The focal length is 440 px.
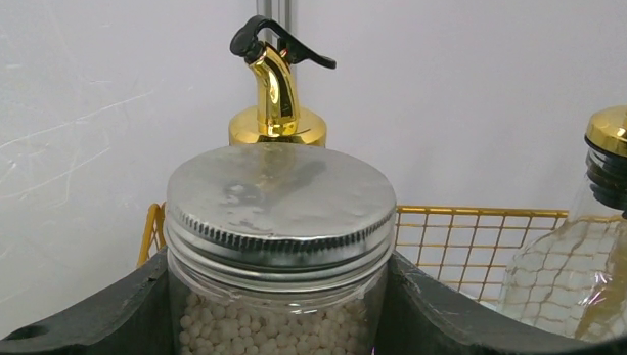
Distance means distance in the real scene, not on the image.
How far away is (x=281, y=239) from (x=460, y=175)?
1.311 ft

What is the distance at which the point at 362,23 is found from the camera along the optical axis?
1.444 ft

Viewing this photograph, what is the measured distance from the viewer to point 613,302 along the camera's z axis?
18.3 centimetres

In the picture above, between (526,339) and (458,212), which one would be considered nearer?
(526,339)

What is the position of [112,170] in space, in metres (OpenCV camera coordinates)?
(-0.170, -0.006, 0.361)

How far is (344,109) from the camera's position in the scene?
49.4 cm

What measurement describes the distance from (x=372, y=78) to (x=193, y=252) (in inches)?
15.61

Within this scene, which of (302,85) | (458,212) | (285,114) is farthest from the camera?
(302,85)

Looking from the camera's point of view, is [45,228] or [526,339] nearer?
[526,339]

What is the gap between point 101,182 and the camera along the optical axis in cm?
35.6

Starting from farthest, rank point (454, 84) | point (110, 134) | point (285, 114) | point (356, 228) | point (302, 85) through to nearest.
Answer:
point (302, 85) → point (454, 84) → point (110, 134) → point (285, 114) → point (356, 228)

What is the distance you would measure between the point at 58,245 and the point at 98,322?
0.308 m

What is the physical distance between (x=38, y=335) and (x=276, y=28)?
104mm

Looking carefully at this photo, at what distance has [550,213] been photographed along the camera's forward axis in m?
0.218

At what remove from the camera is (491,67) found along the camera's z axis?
39.5 centimetres

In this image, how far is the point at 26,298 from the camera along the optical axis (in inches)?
12.86

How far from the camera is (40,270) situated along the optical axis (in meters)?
0.330

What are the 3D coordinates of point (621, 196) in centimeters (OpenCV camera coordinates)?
(11.5, 0.7, 17.0)

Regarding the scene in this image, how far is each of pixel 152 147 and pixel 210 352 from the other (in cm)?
32.7

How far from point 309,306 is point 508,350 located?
0.041 meters

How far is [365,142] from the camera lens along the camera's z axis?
1.633ft

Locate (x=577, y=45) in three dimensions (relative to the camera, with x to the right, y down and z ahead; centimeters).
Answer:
(20.4, -10.2, 35.6)

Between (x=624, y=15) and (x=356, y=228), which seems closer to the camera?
(x=356, y=228)
